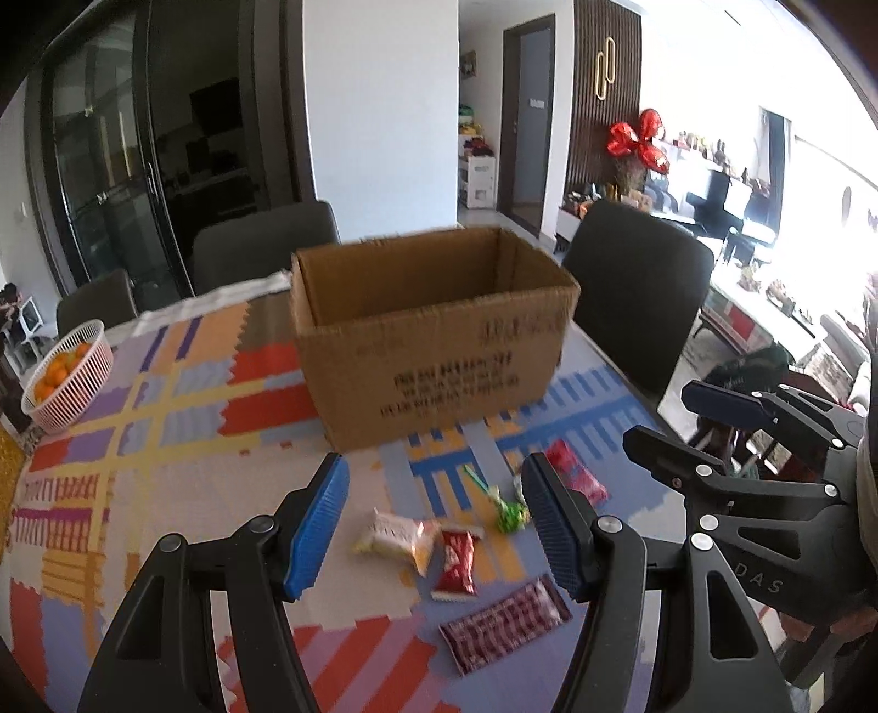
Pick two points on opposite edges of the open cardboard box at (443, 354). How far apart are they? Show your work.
Physical span ≈ 20.3 cm
Edge pixels: (423, 232), (455, 424)
Span in pixels = √((455 - 423)² + (424 - 232)²) = 195 px
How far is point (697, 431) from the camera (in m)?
0.507
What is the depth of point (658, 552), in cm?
6.4
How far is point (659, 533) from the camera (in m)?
0.238
